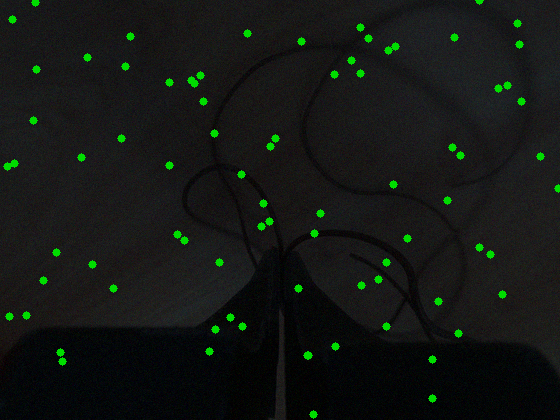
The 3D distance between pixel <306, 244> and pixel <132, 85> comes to 0.105 m.
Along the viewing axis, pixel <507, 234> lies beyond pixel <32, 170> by 0.028 m.
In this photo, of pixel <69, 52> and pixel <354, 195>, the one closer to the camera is pixel <69, 52>.
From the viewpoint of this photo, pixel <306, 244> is 0.189 m away.
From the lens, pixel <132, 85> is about 0.147 m away.
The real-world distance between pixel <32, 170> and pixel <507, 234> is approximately 0.227 m.
